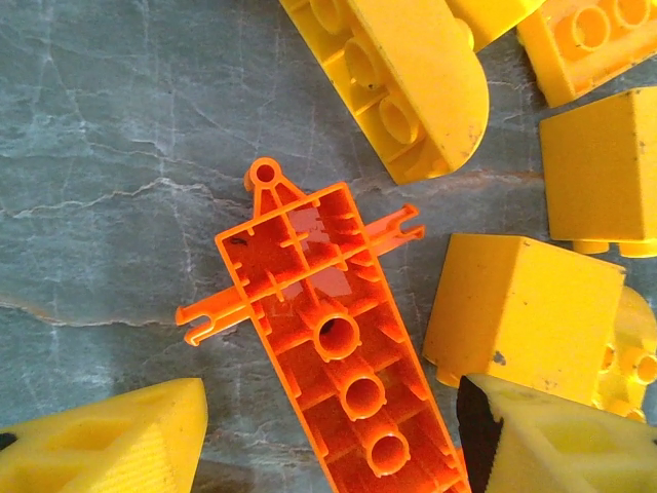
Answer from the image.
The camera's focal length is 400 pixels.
1. Camera distance of the surface at (x=116, y=416) in centimetres? No need to be exact.
About 7 cm.
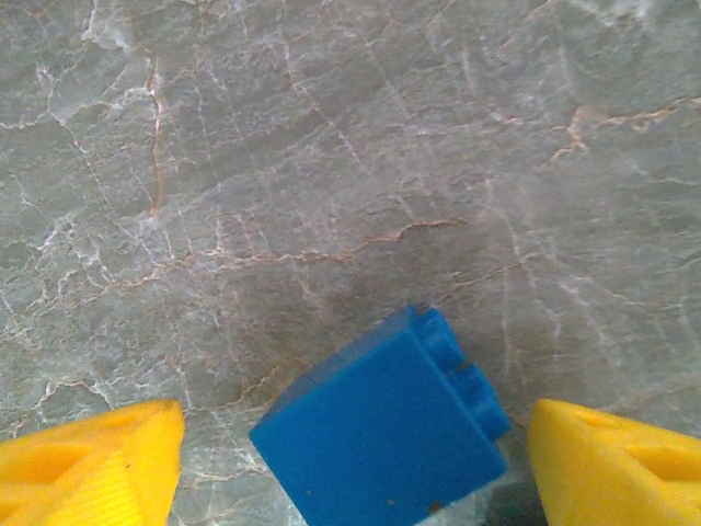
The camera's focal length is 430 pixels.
2. Camera distance of the surface at (x=548, y=506) in centimetres? No need to be exact.
About 9 cm.
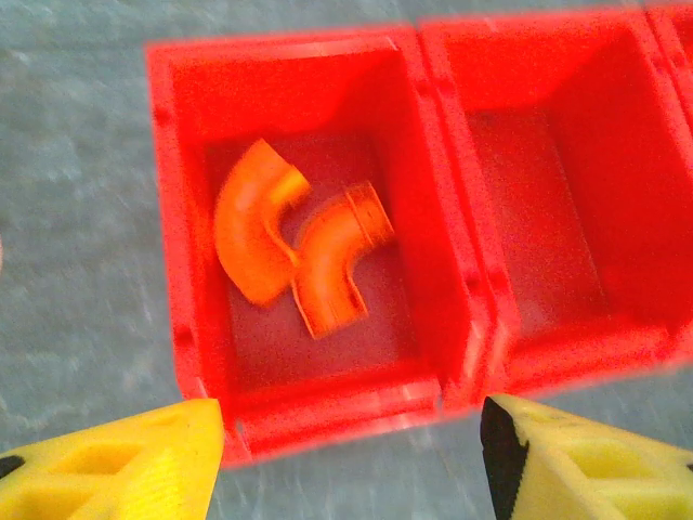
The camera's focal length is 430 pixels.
3. Camera distance of the surface at (x=164, y=220) in centimetres? No need to be exact.
About 16 cm.
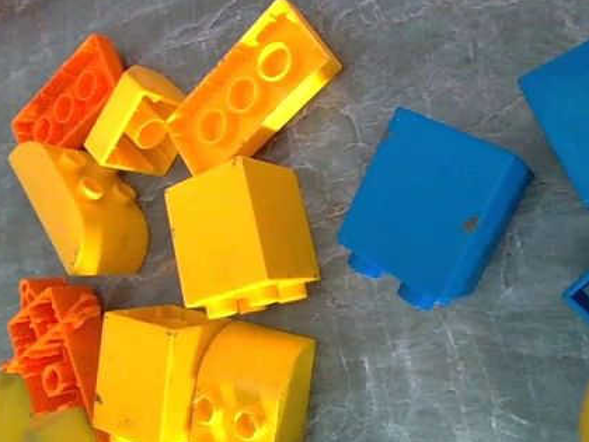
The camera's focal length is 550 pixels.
4. Camera distance of the surface at (x=403, y=305) in centimetres? No need to be exact.
About 17 cm.
